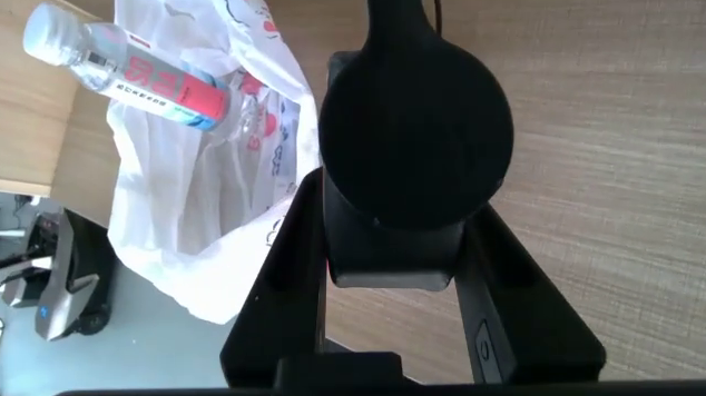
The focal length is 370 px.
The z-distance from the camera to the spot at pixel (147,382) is 1.403 metres.
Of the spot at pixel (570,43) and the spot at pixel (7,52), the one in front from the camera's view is the spot at pixel (570,43).
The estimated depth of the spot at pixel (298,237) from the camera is 0.098 metres.
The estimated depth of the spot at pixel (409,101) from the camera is 0.066 metres.
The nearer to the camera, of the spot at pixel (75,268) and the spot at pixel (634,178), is the spot at pixel (634,178).
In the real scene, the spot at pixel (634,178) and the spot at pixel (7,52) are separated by 0.811 metres, point to point.
